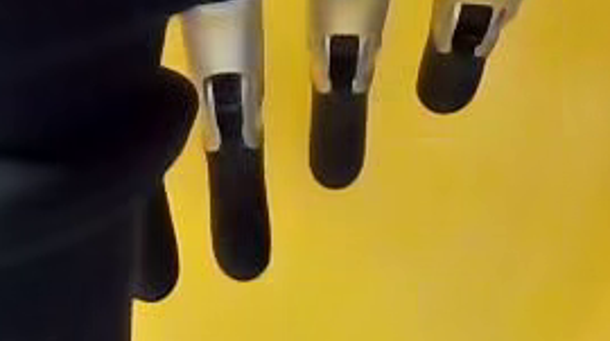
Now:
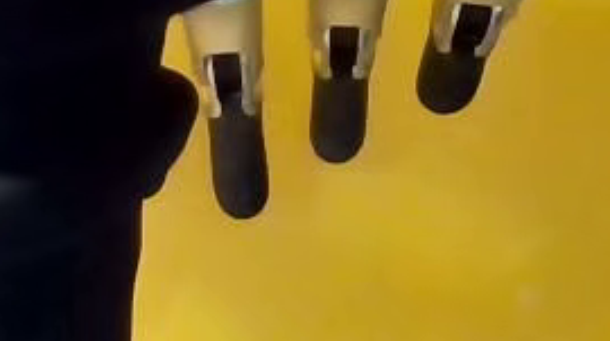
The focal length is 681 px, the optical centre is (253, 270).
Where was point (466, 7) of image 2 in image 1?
on the gripper
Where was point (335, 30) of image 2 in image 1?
on the gripper
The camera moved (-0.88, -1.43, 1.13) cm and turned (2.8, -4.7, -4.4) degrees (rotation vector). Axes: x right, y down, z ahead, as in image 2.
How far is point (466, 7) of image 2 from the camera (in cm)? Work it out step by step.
Match in image 1: it moves with the camera, so can't triangulate
Estimated depth: about 11.8 cm
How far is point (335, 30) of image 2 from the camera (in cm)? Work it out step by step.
Match in image 1: it moves with the camera, so can't triangulate
Estimated depth: about 13.2 cm
